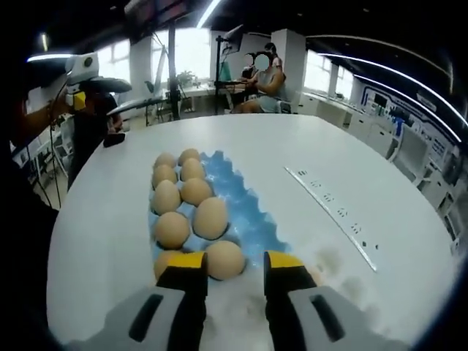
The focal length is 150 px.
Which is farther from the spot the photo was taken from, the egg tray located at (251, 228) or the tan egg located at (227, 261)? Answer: the egg tray
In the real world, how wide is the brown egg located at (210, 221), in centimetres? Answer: 3.7 cm
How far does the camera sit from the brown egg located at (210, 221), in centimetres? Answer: 15.9 cm
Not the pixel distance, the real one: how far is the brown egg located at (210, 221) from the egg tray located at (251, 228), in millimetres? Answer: 54 mm
